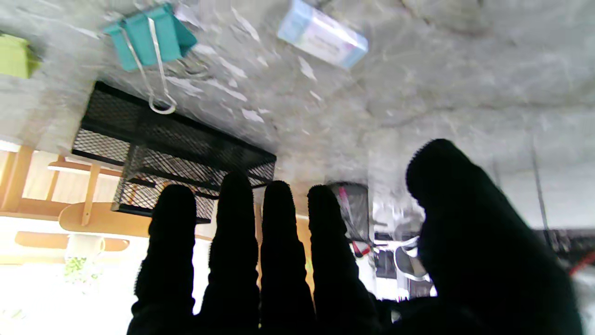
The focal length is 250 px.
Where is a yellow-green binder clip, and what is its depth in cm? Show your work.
Position in the image: (19, 62)
Edge pixels: (19, 38), (19, 77)
Apparent span = 77 - 38 = 39 px
Actual span: about 2.8 cm
Depth = focal length * actual span / apparent span = 250 * 2.8 / 39 = 17.9 cm
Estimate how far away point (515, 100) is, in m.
0.195
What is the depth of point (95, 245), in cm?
40.8
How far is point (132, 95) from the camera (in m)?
0.233
